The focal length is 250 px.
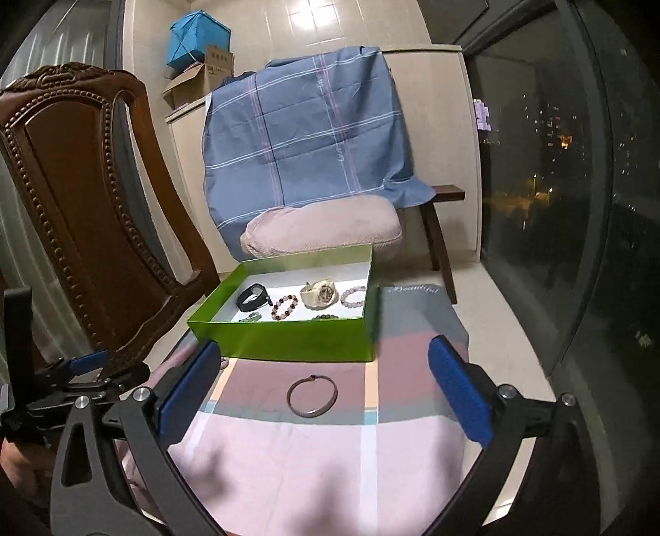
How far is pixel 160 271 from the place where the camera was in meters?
0.36

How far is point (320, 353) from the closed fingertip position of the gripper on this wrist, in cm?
19.5

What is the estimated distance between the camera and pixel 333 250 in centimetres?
46.5

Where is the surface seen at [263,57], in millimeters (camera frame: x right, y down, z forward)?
(-407, -1361, 1181)

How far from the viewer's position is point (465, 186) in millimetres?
1030

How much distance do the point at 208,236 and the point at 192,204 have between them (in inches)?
8.76

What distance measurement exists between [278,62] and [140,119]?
3.524 ft

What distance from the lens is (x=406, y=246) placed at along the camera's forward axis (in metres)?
1.24

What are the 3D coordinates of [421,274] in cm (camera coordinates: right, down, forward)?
(48.4, 3.4, 122.7)

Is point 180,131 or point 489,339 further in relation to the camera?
point 180,131

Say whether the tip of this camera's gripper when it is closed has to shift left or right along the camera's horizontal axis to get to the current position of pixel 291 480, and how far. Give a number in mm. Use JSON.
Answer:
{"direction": "left", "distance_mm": 35}

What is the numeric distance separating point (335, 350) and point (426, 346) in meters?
0.12

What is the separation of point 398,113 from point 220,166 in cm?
84.7

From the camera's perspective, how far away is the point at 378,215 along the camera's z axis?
1.940 ft

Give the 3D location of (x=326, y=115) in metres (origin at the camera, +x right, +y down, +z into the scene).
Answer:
(-0.002, -0.663, 0.963)

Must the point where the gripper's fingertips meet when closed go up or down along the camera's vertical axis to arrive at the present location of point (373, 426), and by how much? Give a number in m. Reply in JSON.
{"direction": "down", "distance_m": 0.126}

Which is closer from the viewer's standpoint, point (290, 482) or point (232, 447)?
point (290, 482)

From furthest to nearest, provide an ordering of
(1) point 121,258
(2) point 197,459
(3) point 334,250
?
1. (3) point 334,250
2. (1) point 121,258
3. (2) point 197,459

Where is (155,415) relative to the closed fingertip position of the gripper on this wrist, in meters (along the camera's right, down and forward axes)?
(-0.056, 0.010, -0.072)

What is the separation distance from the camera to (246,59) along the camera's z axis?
3.914 ft

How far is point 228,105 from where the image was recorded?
975mm

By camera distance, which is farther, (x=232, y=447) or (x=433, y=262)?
(x=433, y=262)

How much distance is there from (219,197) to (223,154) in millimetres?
217

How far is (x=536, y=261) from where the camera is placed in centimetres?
68.0

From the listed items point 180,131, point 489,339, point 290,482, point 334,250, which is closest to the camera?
point 290,482

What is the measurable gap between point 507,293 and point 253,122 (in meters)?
1.39

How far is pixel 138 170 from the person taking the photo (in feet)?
3.31
